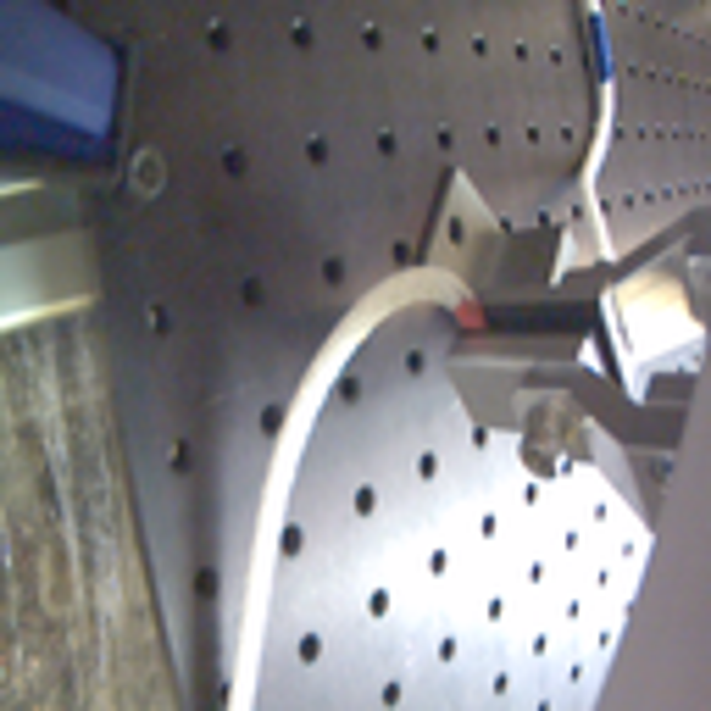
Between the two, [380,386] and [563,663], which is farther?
[563,663]

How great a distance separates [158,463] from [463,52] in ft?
0.46

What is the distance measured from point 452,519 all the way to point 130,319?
0.11 meters

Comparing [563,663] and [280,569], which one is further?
[563,663]

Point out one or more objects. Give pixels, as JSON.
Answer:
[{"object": "cable", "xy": [330, 374]}]

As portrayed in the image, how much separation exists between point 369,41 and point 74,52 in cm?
9.8

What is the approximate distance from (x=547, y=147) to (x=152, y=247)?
157 millimetres

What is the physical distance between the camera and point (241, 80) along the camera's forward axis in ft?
0.46

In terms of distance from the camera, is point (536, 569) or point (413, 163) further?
point (536, 569)

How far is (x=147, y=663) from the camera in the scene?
24.6 centimetres

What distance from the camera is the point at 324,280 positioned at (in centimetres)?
15.9

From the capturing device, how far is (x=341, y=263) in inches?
6.28

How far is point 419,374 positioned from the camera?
0.575 ft

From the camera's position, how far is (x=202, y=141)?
0.14 metres

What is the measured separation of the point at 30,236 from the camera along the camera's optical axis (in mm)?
123

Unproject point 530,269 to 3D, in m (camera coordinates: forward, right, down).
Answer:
(0.177, 0.057, -0.020)

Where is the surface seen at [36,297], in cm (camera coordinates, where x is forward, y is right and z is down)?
(12.4, -7.4, -1.0)

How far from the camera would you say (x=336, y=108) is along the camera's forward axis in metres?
0.16
